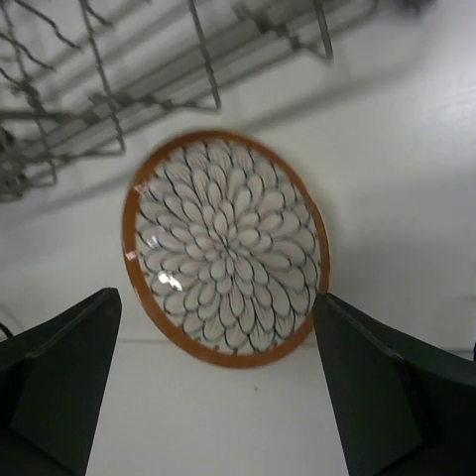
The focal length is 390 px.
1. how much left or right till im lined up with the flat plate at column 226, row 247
0.9 cm right
